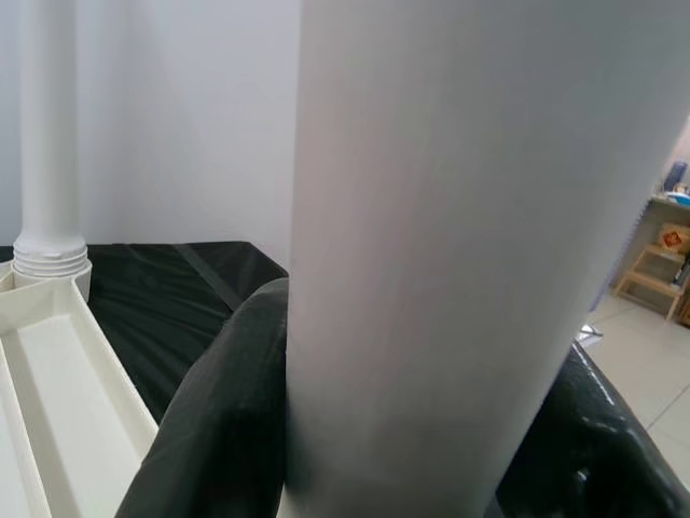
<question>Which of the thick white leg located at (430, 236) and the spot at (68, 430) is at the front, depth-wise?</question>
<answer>the thick white leg located at (430, 236)</answer>
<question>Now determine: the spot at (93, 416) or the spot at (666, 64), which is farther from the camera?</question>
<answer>the spot at (93, 416)</answer>
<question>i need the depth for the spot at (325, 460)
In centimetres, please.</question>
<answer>6.0 cm</answer>
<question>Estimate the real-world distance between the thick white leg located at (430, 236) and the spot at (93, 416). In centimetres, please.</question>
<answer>30.0 cm</answer>
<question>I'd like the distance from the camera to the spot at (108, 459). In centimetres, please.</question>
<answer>24.8 cm</answer>
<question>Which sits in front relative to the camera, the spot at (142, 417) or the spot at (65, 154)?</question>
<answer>the spot at (142, 417)</answer>
